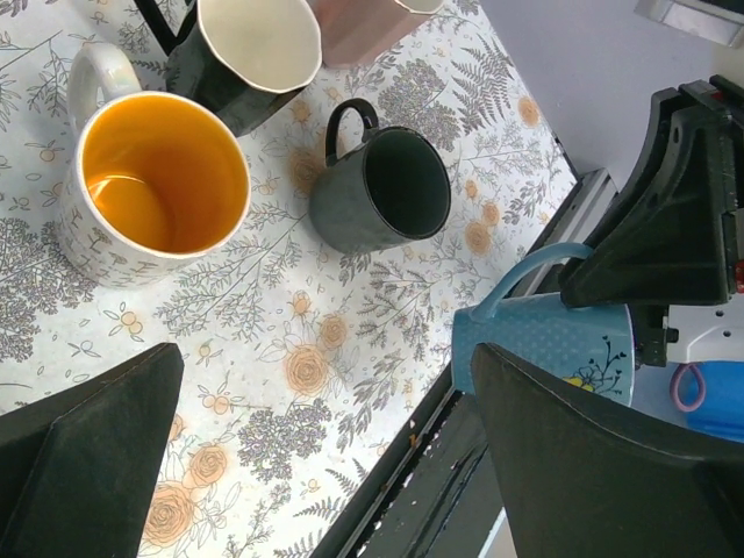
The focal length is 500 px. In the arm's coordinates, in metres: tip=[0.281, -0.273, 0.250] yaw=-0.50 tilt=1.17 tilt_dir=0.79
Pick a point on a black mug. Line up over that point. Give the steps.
Black mug: pixel (366, 206)
Going straight down, the gripper lands at: (143, 371)
Gap right in the image ≈ 0.127 m
Gap up in the image ≈ 0.118 m
Image right, in the arm's axes = (cos(yaw), sin(yaw)) = (cos(-0.50), sin(-0.50)) = (0.878, -0.479)
Image up, in the arm's axes = (-sin(yaw), cos(yaw)) = (0.479, 0.878)
Move = gap right · image right + gap up · image up = 0.127 · (0.878, -0.479) + 0.118 · (0.479, 0.878) = (0.168, 0.043) m
Goal = tip + move = (0.281, -0.273) + (0.168, 0.043) = (0.449, -0.230) m
Distance to move = √(0.168² + 0.043²) = 0.173 m
Lined up to begin with (within 0.02 m)? 0.173 ≥ 0.02, so no
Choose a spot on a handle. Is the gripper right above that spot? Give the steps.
Handle: pixel (360, 105)
Going straight down, the gripper lands at: (143, 371)
Gap right in the image ≈ 0.126 m
Gap up in the image ≈ 0.202 m
Image right, in the arm's axes = (cos(yaw), sin(yaw)) = (cos(-0.50), sin(-0.50)) = (0.878, -0.479)
Image up, in the arm's axes = (-sin(yaw), cos(yaw)) = (0.479, 0.878)
Move = gap right · image right + gap up · image up = 0.126 · (0.878, -0.479) + 0.202 · (0.479, 0.878) = (0.207, 0.117) m
Goal = tip + move = (0.281, -0.273) + (0.207, 0.117) = (0.488, -0.156) m
Distance to move = √(0.207² + 0.117²) = 0.238 m
Lined up (within 0.02 m)? 0.238 ≥ 0.02, so no
